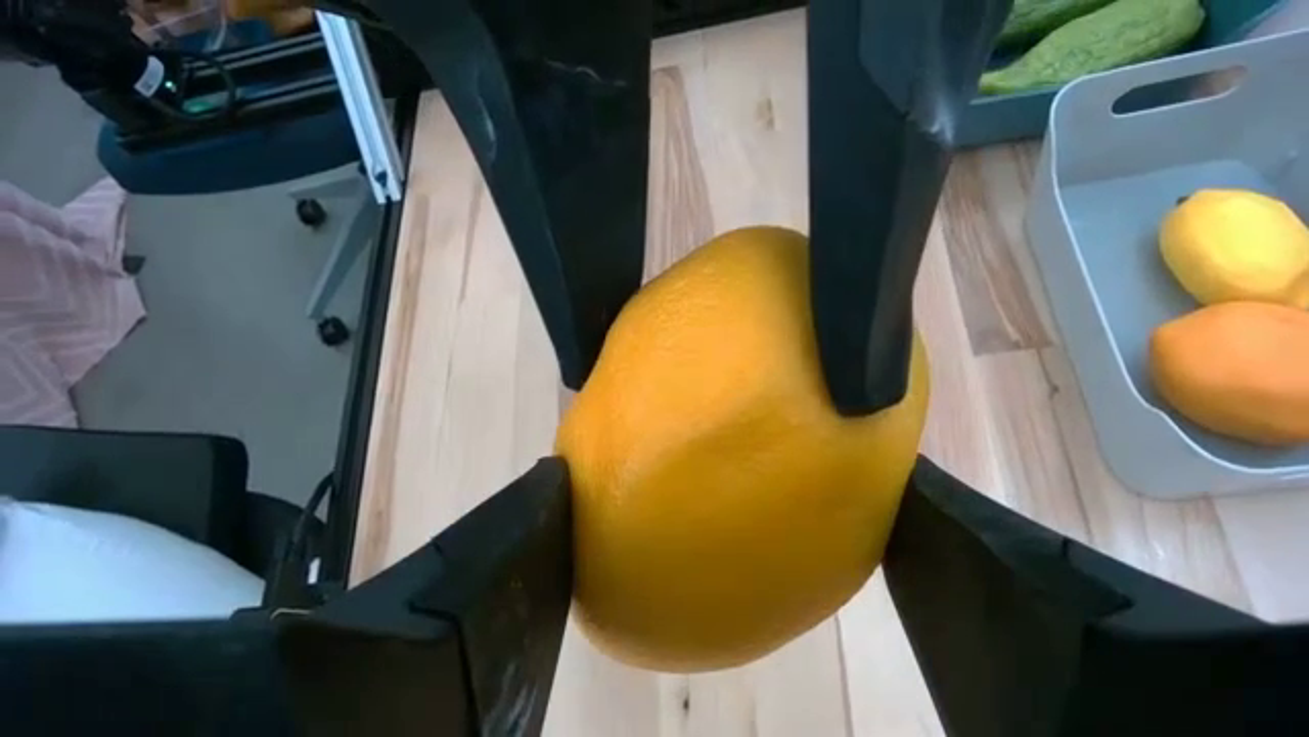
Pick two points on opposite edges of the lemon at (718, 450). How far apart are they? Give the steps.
Actual span ~ 4.8 cm
Edges: (587, 382), (886, 539)
Span in the image = sqrt((886 - 587)**2 + (539 - 382)**2) = 338 px
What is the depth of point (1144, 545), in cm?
30.3
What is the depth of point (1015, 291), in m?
0.36
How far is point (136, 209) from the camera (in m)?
1.88
